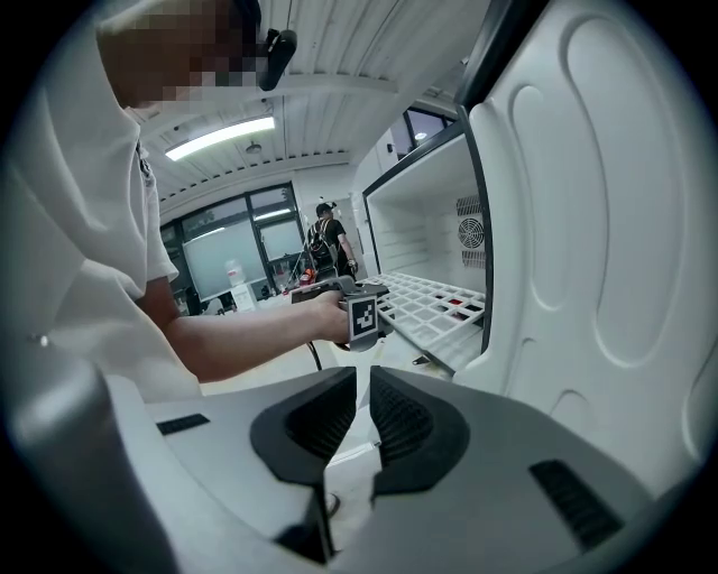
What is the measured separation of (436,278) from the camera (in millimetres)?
571

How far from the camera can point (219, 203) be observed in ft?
8.326

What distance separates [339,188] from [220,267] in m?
2.815

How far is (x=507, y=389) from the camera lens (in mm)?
126

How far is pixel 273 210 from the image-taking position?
9.751 ft

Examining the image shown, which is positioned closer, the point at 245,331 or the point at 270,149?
the point at 245,331

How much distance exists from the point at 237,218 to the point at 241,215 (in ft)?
0.327

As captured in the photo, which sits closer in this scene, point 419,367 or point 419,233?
point 419,367

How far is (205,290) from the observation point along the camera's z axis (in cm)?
269.1

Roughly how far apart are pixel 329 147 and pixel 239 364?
141.28 inches

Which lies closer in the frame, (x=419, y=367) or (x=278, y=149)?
(x=419, y=367)

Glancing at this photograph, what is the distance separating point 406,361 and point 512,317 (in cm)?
36.5

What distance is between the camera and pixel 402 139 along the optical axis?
3340mm

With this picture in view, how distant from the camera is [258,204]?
9.349 feet

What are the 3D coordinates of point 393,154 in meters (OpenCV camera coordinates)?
(0.687, -2.992, 3.260)

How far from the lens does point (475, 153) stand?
110 millimetres

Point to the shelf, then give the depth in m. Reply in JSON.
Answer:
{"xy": [434, 306], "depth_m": 0.243}

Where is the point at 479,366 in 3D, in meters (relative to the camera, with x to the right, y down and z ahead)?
(0.122, 0.084, 0.147)
